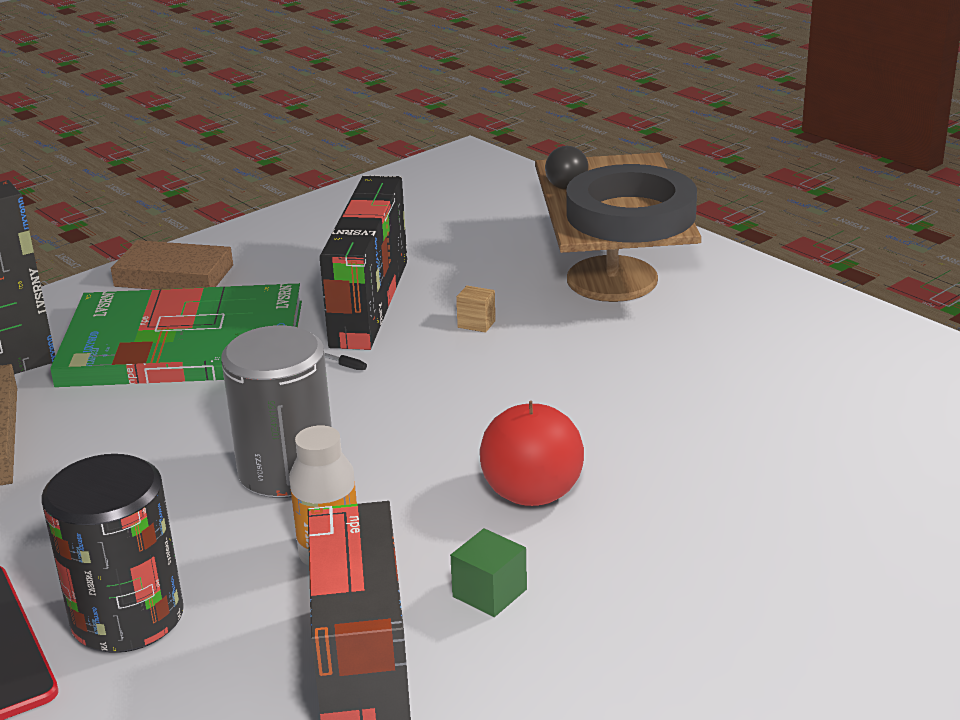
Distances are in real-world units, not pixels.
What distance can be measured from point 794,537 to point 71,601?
0.489m

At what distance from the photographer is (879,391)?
3.873 ft

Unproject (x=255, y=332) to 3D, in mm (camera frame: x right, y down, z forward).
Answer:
(-166, -20, 1073)

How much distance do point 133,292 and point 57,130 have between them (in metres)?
3.219

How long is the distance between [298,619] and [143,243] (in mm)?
578

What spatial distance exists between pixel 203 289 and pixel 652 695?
63.3cm

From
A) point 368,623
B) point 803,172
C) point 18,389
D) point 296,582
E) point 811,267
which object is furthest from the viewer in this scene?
point 803,172

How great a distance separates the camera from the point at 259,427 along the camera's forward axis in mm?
1045

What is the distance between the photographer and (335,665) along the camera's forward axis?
831 mm

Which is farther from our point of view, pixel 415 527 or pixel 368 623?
pixel 415 527

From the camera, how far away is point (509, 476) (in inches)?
40.39

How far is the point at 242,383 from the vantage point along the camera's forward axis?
1030 millimetres

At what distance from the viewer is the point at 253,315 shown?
1288mm

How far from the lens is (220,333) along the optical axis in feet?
4.140

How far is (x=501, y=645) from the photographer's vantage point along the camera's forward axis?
932 mm

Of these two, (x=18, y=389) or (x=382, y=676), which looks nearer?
(x=382, y=676)

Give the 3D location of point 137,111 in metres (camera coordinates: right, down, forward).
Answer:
(-1.051, -0.762, 4.465)
